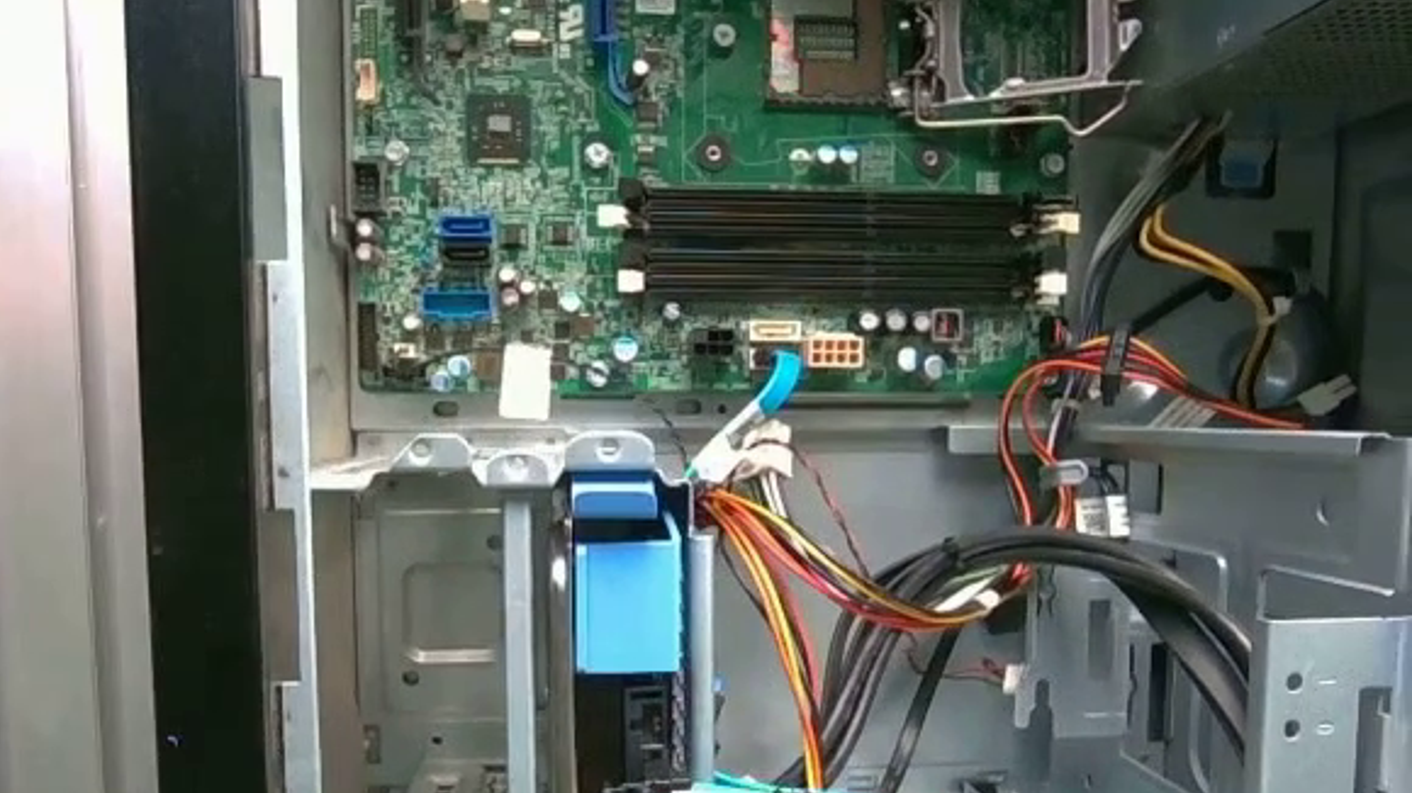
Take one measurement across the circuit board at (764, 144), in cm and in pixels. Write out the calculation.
Physical size ≈ 24.3 cm
Edges: (354, 144), (1065, 144)
Apparent size = 1065 − 354 = 711 px
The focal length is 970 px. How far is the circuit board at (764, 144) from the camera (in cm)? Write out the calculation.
Depth = focal length × physical size / apparent size = 970 × 24.3 / 711 = 33.2 cm
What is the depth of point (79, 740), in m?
0.341
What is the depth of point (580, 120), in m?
0.322
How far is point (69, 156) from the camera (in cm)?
32.5
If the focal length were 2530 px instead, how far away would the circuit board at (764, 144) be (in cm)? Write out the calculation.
Depth = focal length × physical size / apparent size = 2530 × 24.3 / 711 = 86.5 cm
